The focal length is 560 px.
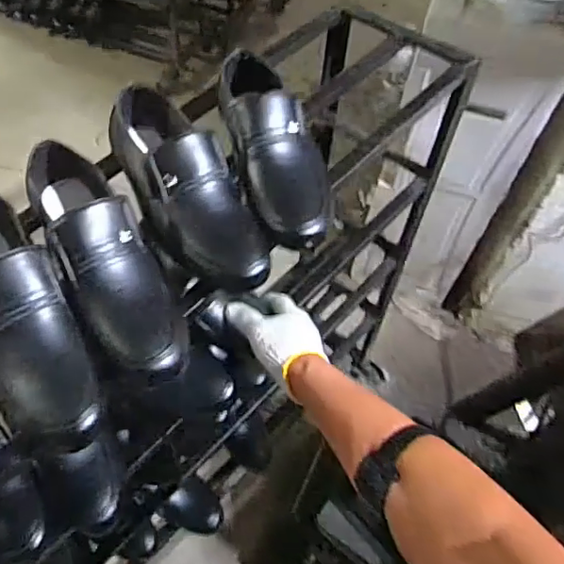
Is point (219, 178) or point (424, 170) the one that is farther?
point (424, 170)

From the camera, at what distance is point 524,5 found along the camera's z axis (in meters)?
1.05

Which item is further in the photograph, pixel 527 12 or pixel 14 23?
pixel 14 23

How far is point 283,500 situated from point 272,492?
1.11 inches

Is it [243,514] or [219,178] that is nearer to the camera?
[219,178]

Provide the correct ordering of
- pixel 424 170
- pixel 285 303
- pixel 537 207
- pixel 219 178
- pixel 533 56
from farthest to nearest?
pixel 537 207, pixel 533 56, pixel 424 170, pixel 285 303, pixel 219 178

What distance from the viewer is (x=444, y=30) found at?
3.709ft

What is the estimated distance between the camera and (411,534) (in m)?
0.52

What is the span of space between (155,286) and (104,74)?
2.27m

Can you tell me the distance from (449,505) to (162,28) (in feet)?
6.93

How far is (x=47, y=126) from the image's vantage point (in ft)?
8.04

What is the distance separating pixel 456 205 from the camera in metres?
1.48

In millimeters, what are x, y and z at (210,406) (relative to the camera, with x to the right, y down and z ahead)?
(-118, 192, 927)

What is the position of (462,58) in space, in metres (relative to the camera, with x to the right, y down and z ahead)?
(0.237, -0.301, 0.758)

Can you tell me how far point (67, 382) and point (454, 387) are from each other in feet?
4.75

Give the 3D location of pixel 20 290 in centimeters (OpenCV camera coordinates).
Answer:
(-23.0, 0.7, 47.2)

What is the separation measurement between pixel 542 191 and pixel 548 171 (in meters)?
0.05

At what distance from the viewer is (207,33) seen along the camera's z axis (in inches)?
90.16

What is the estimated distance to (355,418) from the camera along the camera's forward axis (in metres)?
0.58

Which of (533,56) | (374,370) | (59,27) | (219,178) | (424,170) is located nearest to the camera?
(219,178)

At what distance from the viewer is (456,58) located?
0.76 metres

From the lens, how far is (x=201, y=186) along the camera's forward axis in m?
0.56

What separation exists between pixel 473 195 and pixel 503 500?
103.2 centimetres
